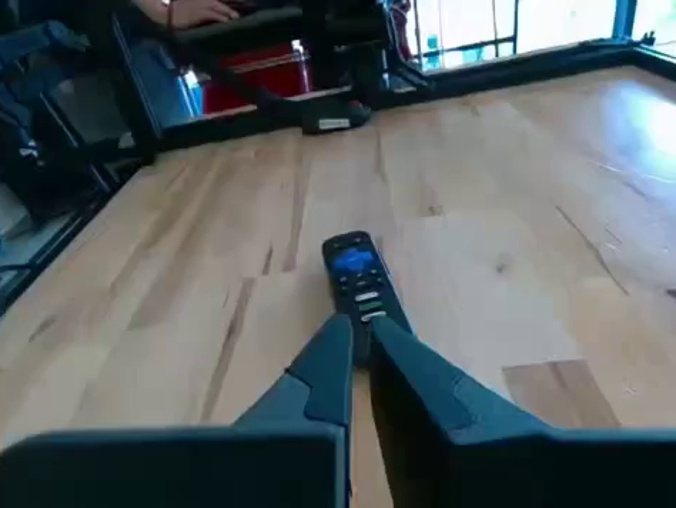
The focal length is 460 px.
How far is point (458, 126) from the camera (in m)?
0.57
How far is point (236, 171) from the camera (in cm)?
59.9
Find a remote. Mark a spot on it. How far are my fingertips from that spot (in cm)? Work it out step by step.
Where the fingertips would meet: at (370, 336), depth: about 10.9 cm
Remote: at (360, 283), depth: about 31.6 cm
Forward = object depth - fingertip depth = 31.6 - 10.9 = 20.7 cm
Right of the fingertips: about 1.3 cm
Down from the fingertips: about -0.1 cm
Distance = sqrt(forward^2 + right^2 + down^2) = sqrt(20.7^2 + 1.3^2 + (-0.1)^2) = 20.7 cm
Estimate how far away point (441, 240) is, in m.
0.37
